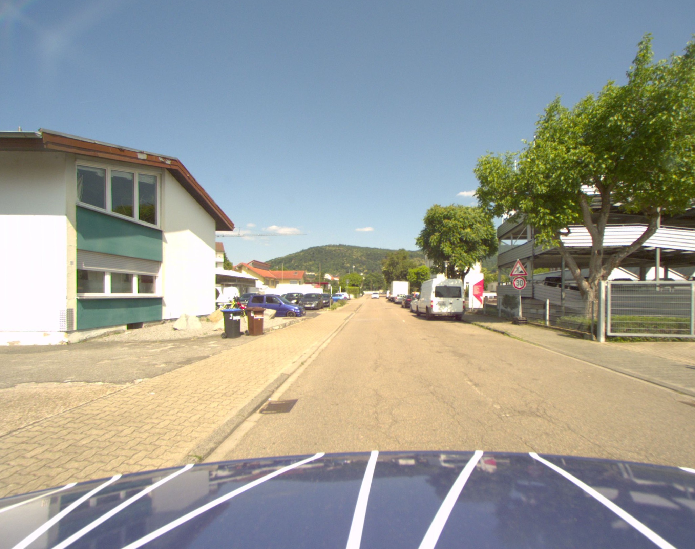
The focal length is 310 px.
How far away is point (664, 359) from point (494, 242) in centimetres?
2845

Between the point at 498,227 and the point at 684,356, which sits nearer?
the point at 684,356

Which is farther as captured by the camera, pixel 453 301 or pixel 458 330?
pixel 453 301

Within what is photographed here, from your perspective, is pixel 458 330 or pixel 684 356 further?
pixel 458 330

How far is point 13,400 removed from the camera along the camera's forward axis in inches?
198

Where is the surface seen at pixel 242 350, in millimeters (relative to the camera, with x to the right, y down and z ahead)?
(-2811, 2097, 8677)

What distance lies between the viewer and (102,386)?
5421 millimetres

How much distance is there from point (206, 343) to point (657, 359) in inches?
496

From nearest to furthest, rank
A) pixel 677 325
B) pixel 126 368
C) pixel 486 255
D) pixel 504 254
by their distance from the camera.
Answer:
1. pixel 126 368
2. pixel 677 325
3. pixel 504 254
4. pixel 486 255

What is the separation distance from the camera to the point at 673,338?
8.35 meters

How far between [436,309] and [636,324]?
28.5 ft

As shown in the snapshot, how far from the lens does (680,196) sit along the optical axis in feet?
33.6

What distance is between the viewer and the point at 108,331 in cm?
1071

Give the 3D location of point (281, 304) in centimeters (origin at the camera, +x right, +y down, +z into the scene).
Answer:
(-349, 173, 1750)

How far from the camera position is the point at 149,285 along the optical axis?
13.3 m

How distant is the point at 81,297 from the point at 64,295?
2.37 ft

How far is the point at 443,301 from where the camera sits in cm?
1634

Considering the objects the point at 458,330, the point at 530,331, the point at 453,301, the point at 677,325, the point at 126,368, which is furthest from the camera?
the point at 453,301

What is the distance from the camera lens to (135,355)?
8.36m

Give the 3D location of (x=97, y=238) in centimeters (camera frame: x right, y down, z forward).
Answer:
(-761, -106, 1044)

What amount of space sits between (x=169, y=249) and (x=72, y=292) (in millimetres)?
4515

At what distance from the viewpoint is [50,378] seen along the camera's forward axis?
625 centimetres

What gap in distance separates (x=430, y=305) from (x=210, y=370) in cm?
1236
